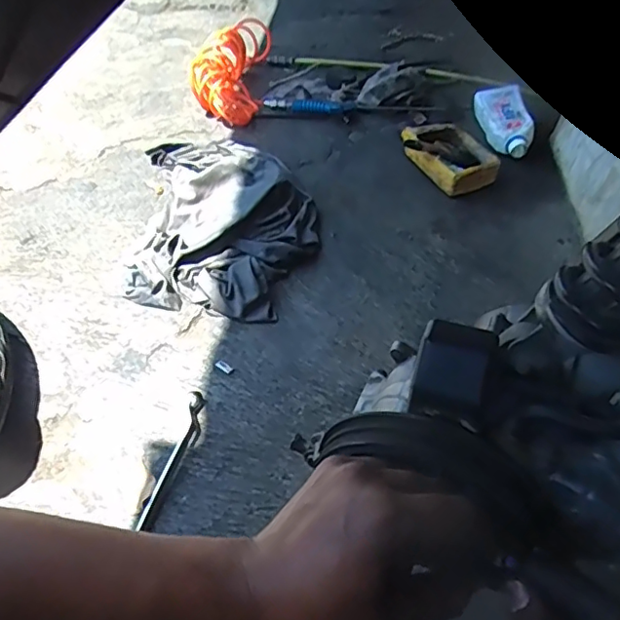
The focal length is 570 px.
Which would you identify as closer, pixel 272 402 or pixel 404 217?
pixel 272 402

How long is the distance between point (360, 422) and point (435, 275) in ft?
2.069

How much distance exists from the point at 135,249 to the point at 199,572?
72.2cm

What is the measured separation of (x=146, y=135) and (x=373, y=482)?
1.098 metres

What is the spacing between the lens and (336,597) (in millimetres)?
258

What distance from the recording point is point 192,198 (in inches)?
37.22

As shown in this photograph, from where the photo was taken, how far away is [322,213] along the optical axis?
101.7 cm

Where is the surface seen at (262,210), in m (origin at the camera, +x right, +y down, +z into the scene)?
(-0.079, -0.166, 0.945)

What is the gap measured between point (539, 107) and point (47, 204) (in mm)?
1015

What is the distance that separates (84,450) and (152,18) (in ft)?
4.573

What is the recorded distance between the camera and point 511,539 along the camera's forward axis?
0.311 meters

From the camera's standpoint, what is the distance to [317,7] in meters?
1.791

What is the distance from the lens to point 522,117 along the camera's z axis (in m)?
1.197

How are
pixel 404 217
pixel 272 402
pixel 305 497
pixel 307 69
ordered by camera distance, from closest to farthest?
pixel 305 497
pixel 272 402
pixel 404 217
pixel 307 69

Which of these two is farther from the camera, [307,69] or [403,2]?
[403,2]

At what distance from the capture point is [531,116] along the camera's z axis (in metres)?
1.217

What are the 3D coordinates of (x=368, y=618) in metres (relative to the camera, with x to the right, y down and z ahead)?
(0.027, 0.141, 0.260)

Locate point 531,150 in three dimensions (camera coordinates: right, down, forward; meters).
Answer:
(0.464, -0.334, 1.189)

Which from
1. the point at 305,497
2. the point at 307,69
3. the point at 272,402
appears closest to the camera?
the point at 305,497

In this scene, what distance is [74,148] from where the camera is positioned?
1147 mm

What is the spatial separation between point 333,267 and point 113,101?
2.259ft

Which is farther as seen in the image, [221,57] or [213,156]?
[221,57]

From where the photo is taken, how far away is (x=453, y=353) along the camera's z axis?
12.16 inches
